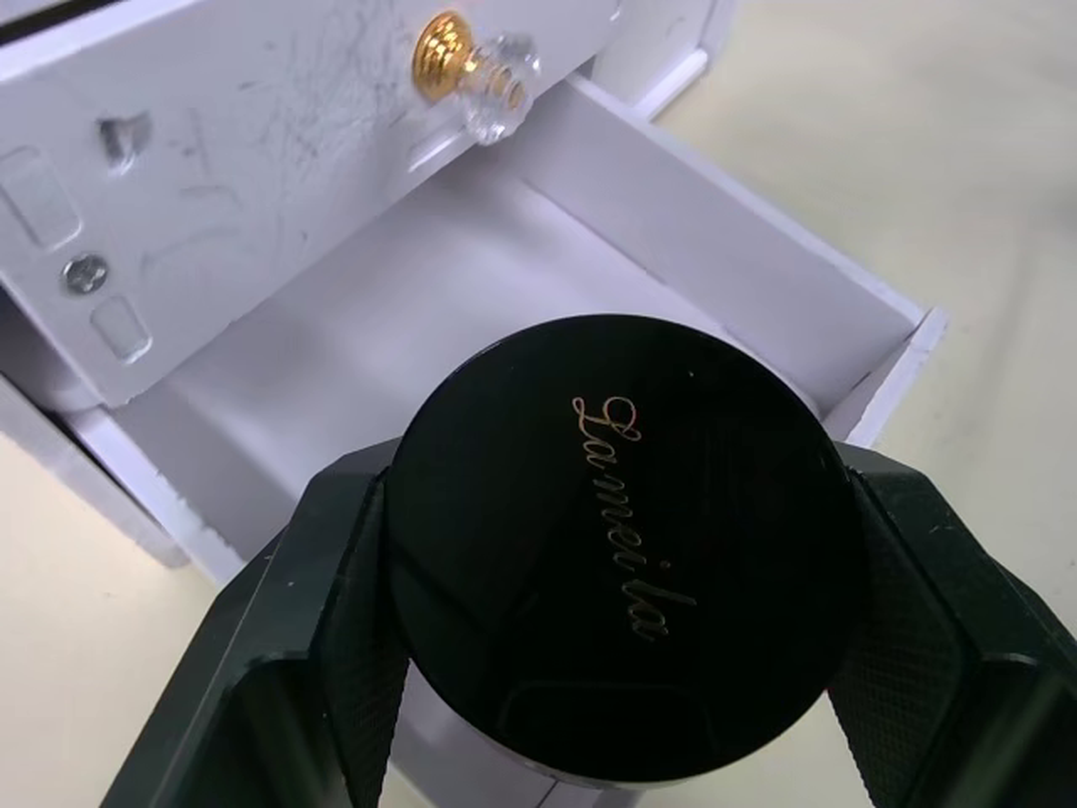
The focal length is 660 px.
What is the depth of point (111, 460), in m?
0.109
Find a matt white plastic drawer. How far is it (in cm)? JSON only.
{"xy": [589, 214], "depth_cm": 19.3}
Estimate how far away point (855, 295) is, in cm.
15.5
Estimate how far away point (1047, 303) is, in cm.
24.7
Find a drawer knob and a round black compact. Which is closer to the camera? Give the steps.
Drawer knob: pixel (492, 74), depth ~ 11.8 cm
Round black compact: pixel (626, 568), depth ~ 7.0 cm
Compare the depths: 7.0 < 11.8
Answer: round black compact
